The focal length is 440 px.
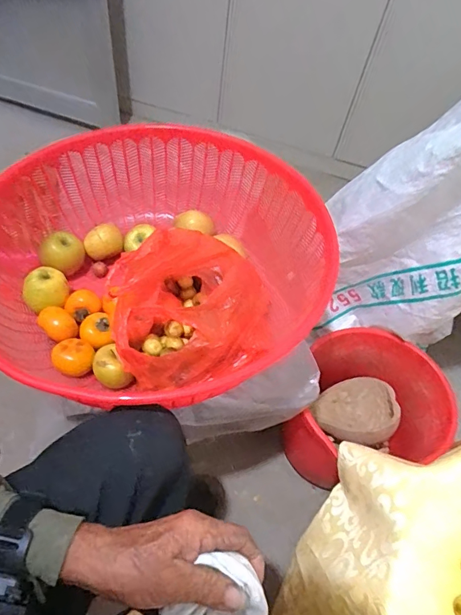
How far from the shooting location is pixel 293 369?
70.6cm

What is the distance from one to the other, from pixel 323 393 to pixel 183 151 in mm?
562

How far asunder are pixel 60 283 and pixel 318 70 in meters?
1.102

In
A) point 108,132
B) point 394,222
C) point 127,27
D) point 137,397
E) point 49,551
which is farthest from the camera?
point 127,27

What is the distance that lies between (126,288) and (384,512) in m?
0.411

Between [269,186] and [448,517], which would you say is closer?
[448,517]

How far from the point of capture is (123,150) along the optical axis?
0.848 meters

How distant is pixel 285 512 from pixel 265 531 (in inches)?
2.21

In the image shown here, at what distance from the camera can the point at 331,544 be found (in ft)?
1.874

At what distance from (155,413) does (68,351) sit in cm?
22.0

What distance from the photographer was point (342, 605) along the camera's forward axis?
0.484 meters

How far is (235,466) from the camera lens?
0.911 metres

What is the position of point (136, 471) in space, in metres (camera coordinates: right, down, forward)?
(-0.102, 0.177, 0.449)

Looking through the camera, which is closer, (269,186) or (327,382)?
(269,186)

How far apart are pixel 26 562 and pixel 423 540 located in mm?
391

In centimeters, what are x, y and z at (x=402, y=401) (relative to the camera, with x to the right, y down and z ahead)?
(33.7, 19.3, 90.5)

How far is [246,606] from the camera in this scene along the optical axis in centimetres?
30.9

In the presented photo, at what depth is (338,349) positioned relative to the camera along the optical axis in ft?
2.818

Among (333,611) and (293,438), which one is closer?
(333,611)

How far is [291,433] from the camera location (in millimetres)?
891

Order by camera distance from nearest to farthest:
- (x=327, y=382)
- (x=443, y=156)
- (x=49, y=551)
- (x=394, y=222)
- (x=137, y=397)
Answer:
(x=49, y=551) < (x=137, y=397) < (x=443, y=156) < (x=394, y=222) < (x=327, y=382)

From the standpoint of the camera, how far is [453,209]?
0.688 m

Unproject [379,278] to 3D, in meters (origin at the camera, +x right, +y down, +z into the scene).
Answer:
(0.264, -0.047, 0.841)
